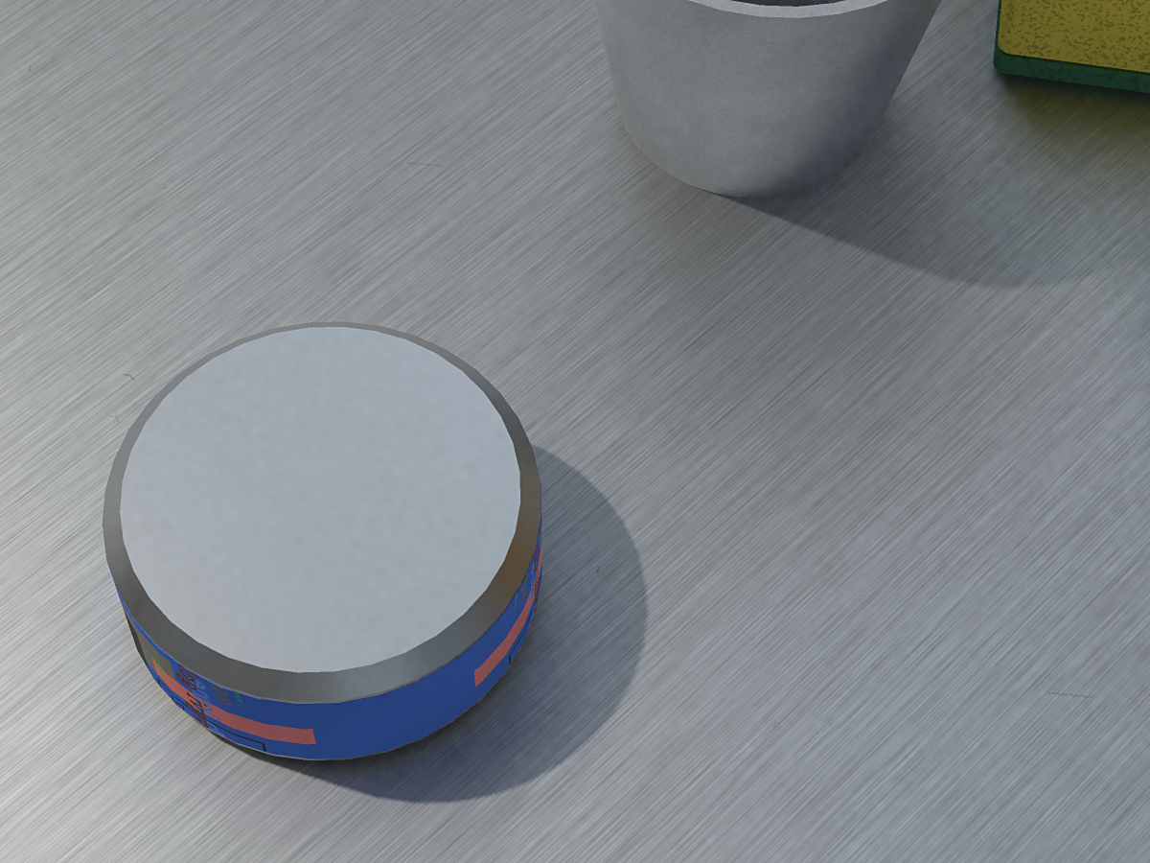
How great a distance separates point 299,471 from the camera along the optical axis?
438 millimetres

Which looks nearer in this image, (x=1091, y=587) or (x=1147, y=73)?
(x=1091, y=587)

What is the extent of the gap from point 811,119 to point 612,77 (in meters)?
0.052

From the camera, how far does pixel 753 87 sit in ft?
1.551

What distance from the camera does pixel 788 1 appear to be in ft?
1.787

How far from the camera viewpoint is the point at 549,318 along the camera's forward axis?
0.500 meters

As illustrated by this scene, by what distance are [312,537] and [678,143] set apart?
0.135m

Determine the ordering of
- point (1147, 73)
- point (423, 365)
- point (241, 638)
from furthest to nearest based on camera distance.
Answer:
1. point (1147, 73)
2. point (423, 365)
3. point (241, 638)

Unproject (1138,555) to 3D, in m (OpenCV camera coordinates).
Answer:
(0.117, 0.026, 0.470)

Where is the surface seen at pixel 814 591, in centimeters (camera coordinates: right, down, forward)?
(4.9, 3.3, 46.5)

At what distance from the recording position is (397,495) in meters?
0.435

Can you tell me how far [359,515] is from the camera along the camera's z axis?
433mm

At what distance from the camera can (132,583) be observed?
0.426 meters

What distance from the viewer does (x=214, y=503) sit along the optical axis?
0.434m

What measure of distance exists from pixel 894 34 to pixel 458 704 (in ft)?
0.538

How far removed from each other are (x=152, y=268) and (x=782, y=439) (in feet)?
0.478

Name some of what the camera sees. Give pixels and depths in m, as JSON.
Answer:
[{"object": "can", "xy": [326, 539], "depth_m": 0.430}]

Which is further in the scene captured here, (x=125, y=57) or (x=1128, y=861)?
(x=125, y=57)
